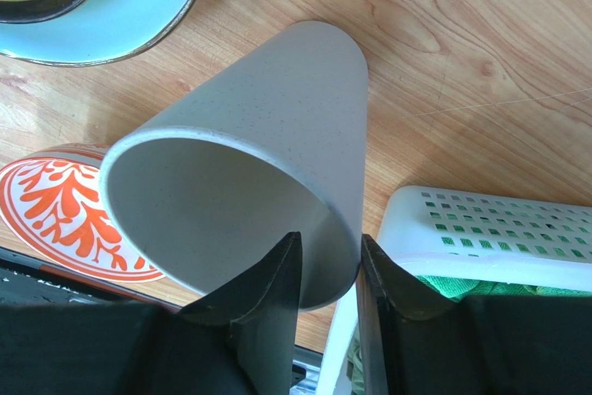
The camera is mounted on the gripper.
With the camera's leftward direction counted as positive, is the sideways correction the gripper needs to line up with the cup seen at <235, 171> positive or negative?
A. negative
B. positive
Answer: B
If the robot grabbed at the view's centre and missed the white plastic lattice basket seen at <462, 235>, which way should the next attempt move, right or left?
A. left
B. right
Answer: B
